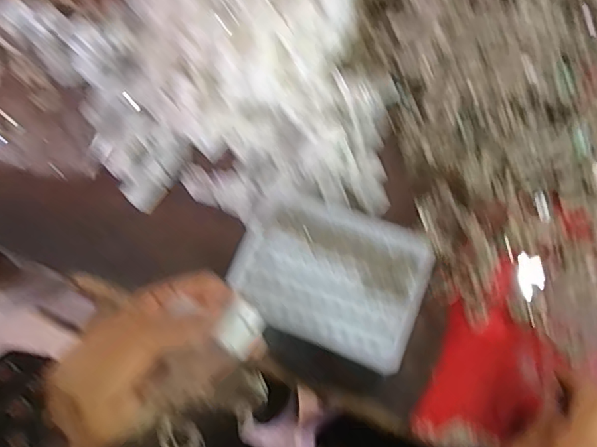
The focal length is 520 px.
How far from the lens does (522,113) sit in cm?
38.5

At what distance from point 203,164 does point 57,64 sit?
7.86 inches

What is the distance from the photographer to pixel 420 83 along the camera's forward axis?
0.406 m

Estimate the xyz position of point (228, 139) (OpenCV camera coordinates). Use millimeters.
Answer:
(-55, -67, 424)

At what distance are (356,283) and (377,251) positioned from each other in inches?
1.13

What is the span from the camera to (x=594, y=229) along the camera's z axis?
0.389 metres

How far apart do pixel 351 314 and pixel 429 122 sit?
168mm

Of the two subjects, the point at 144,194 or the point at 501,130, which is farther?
the point at 144,194

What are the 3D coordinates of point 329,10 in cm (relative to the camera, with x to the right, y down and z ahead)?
(2.4, -16.1, 39.9)

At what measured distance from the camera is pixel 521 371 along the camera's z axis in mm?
366

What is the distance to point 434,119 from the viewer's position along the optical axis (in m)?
0.408

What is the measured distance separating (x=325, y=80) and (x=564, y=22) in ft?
0.610

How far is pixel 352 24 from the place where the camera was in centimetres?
40.9

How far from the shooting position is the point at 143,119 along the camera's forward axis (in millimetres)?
438

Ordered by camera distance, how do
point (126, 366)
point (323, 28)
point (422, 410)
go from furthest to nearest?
1. point (323, 28)
2. point (422, 410)
3. point (126, 366)

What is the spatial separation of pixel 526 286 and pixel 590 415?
11.1cm

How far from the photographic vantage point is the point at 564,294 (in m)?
0.377

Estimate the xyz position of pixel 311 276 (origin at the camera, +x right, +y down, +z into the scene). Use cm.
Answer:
(1.0, 3.9, 37.8)

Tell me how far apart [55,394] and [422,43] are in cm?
34.3

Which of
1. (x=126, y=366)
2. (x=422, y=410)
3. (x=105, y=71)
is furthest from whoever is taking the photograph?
(x=105, y=71)

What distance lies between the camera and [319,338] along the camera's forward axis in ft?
1.189

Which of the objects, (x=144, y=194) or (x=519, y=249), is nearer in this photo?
(x=519, y=249)

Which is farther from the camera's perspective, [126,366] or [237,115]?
[237,115]
